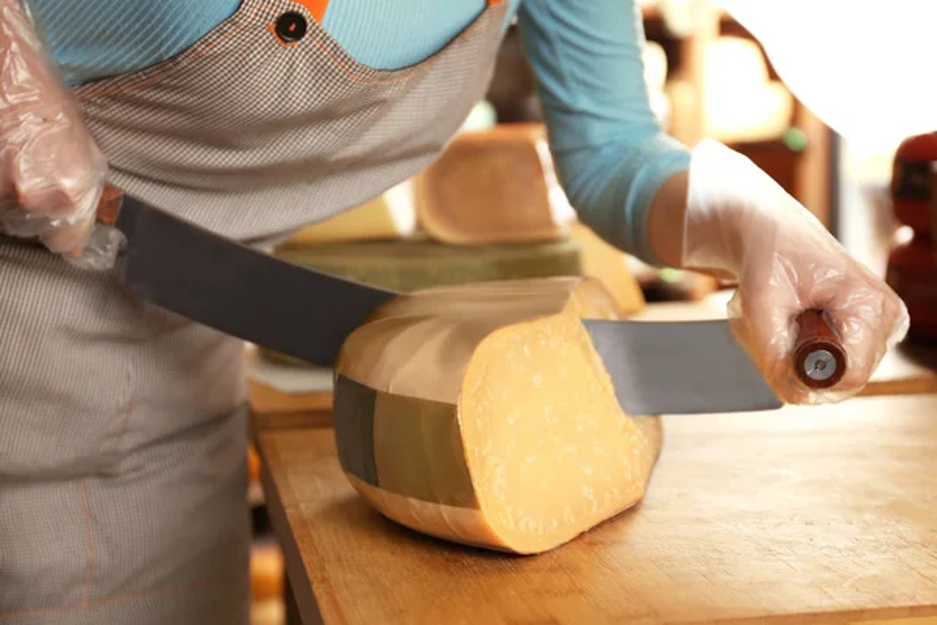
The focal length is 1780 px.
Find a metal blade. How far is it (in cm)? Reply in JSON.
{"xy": [241, 288], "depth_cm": 120.8}
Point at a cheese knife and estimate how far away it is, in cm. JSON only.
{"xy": [341, 307], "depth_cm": 119.9}
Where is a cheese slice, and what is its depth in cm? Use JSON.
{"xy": [491, 414], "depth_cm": 107.2}
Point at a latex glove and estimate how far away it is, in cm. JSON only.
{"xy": [783, 272], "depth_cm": 107.5}
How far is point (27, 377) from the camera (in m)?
1.206
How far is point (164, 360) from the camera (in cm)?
127.2
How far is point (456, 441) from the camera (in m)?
1.052
